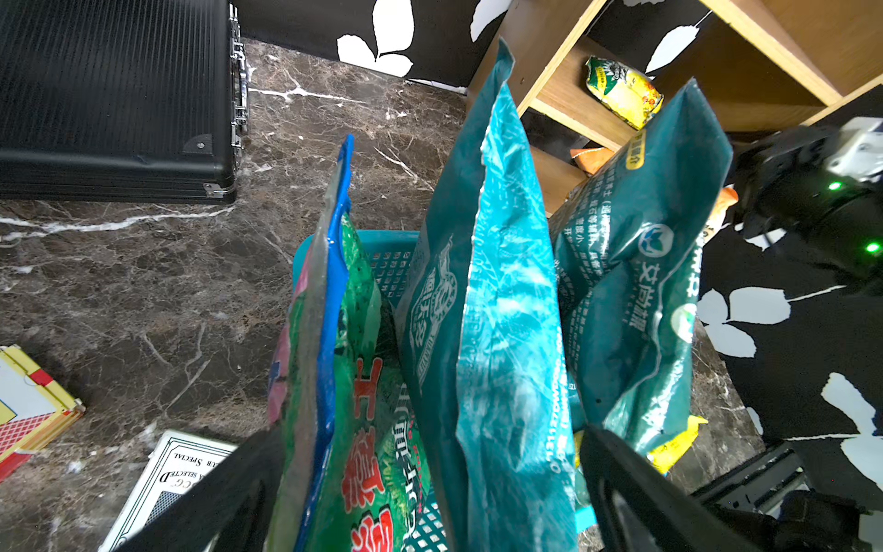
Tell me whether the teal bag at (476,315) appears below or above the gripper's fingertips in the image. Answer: In the image, the teal bag at (476,315) is above the gripper's fingertips.
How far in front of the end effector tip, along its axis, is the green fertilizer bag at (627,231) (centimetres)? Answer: 11.0 cm in the pointing direction.
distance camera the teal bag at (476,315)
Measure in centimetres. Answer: Approximately 11.8 cm.
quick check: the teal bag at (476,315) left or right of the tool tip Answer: Right for the teal bag at (476,315).
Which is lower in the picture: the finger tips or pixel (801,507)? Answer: Pixel (801,507) is lower in the picture.
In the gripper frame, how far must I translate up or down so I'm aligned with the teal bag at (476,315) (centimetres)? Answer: Jog 2.0 cm up.
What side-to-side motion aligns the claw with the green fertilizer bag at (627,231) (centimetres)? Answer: It's 11.4 cm right.
